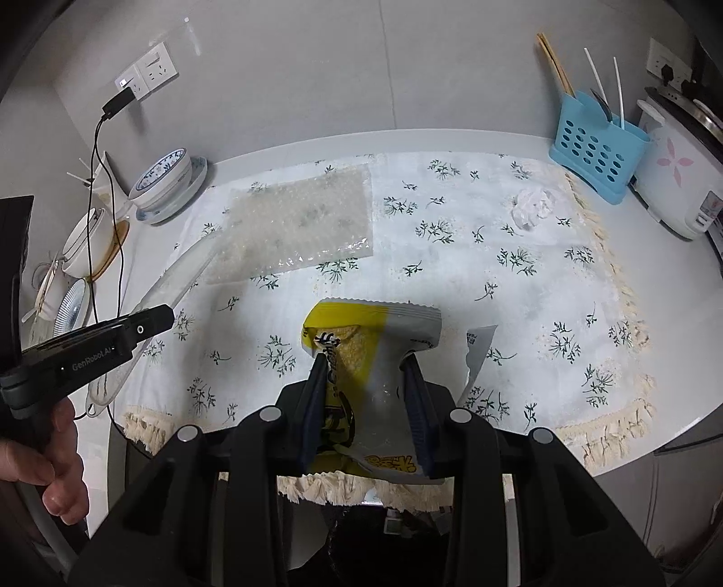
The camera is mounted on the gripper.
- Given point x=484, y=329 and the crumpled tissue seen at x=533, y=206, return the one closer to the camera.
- point x=484, y=329
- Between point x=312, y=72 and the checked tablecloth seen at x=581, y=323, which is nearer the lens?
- not in the image
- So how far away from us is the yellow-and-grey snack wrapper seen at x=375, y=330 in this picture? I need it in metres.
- 0.117 m
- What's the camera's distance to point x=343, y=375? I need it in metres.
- 0.116 m
